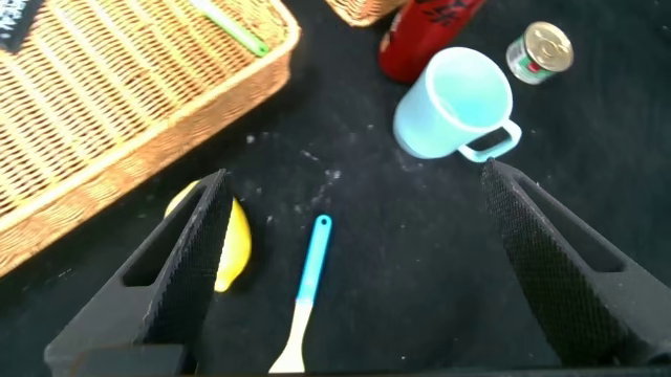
distance camera the spot near <310, 274>
Use m. Leave out the unit.

0.296

Of the spot at <321, 353> and the spot at <311, 79>, which is a longer way from the camera?

spot at <311, 79>

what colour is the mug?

the mug is a pale light blue.

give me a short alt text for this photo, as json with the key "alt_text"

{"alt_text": "a gripper's view of a dark surface with a pale blue mug, a yellow fruit, a blue-handled utensil, cans and a wicker basket"}

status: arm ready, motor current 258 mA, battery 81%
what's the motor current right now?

258 mA

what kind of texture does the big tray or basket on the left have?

a woven, wicker-like texture

